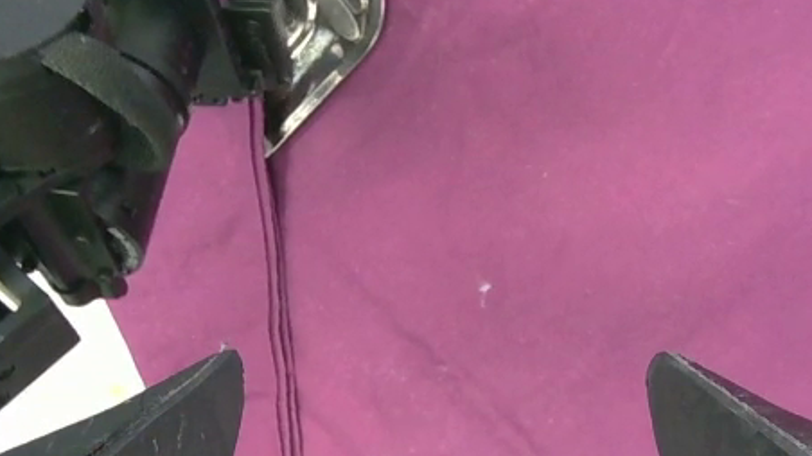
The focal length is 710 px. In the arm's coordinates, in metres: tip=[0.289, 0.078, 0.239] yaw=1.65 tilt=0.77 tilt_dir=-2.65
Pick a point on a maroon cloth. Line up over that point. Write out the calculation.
Maroon cloth: pixel (678, 101)
Going straight down, the gripper lands at: (612, 241)
Error right in the image ≈ 0.028 m
Error up in the image ≈ 0.068 m
Image right, in the arm's axes = (cos(yaw), sin(yaw)) = (cos(1.65), sin(1.65)) = (-0.079, 0.997)
Image up, in the arm's axes = (-sin(yaw), cos(yaw)) = (-0.997, -0.079)
Move = error right × image right + error up × image up = 0.028 × (-0.079, 0.997) + 0.068 × (-0.997, -0.079) = (-0.070, 0.023) m
New position = tip + move = (0.289, 0.078) + (-0.070, 0.023) = (0.219, 0.101) m
Length of the move = √((-0.070)² + 0.023²) = 0.074 m
Lined up already (within 0.02 m)? 0.074 ≥ 0.02, so no
